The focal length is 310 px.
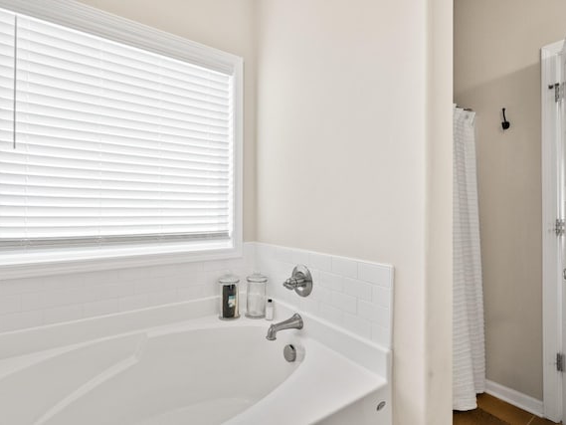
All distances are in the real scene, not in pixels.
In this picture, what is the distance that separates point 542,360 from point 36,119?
121 inches

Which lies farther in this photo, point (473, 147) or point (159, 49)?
point (473, 147)

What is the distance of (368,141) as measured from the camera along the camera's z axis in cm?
128

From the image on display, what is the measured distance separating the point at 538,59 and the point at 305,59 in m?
1.64

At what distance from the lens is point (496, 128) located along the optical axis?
7.54ft

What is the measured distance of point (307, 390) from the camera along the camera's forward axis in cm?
106

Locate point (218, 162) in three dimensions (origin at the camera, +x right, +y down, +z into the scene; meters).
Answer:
(-0.38, -0.29, 1.82)

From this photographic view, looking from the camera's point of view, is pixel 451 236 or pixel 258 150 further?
pixel 258 150

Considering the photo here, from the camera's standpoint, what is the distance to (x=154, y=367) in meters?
1.41

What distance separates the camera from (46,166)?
1286 millimetres

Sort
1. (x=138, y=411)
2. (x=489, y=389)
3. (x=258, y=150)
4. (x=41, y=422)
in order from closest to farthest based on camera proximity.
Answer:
(x=41, y=422) < (x=138, y=411) < (x=258, y=150) < (x=489, y=389)

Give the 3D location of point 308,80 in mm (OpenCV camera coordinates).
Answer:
(125, -654, 1560)

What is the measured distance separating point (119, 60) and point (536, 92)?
2.52m

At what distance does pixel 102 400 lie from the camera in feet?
4.08

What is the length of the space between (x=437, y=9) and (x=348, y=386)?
1.36 m

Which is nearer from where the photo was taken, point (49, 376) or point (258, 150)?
point (49, 376)

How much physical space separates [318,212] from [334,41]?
2.54 ft

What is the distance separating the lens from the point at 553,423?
1.99m

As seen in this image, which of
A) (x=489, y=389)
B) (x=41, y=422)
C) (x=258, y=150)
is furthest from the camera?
(x=489, y=389)

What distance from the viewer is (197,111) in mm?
1730

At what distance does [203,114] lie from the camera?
1.75 m

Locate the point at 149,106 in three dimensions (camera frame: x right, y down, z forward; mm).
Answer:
(-679, -541, 1565)

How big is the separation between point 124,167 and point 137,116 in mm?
263
